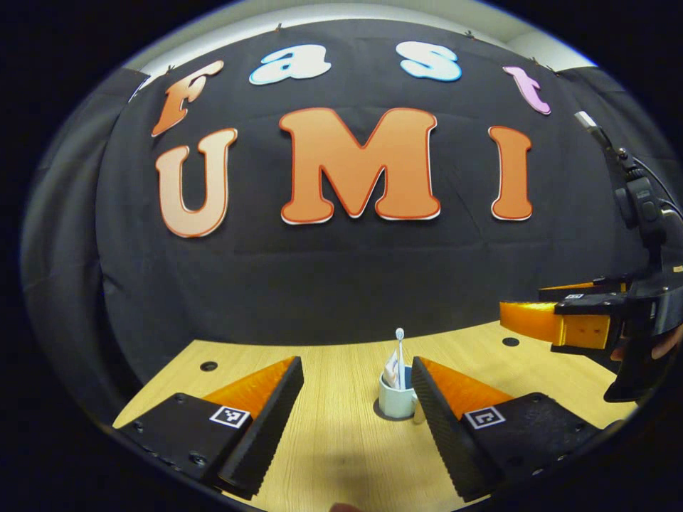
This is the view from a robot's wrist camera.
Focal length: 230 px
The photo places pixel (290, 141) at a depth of 467 millimetres.
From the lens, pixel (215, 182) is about 489 millimetres away.
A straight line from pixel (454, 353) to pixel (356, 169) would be 614 millimetres long.
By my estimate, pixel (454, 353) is 538 millimetres from the camera.
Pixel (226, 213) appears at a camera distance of 515 millimetres.
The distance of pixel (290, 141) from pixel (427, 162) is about 330 millimetres.
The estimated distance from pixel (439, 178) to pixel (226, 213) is 539 millimetres.
